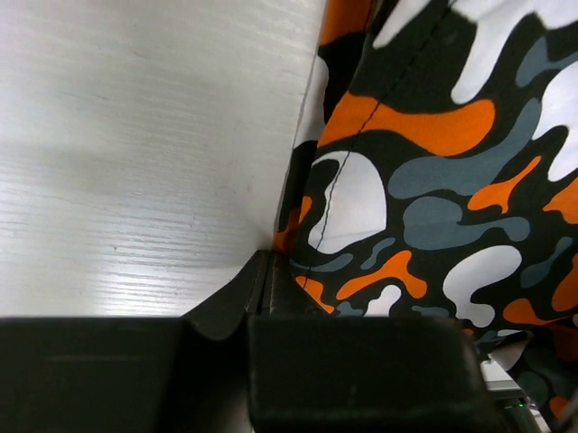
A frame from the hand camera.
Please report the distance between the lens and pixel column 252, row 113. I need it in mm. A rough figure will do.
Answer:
about 95 millimeters
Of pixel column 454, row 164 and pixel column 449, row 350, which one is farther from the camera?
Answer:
pixel column 454, row 164
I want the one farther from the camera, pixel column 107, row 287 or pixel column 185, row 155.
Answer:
pixel column 107, row 287
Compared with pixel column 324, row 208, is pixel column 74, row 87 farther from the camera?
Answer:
no
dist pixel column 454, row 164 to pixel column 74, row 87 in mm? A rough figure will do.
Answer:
about 113 millimeters
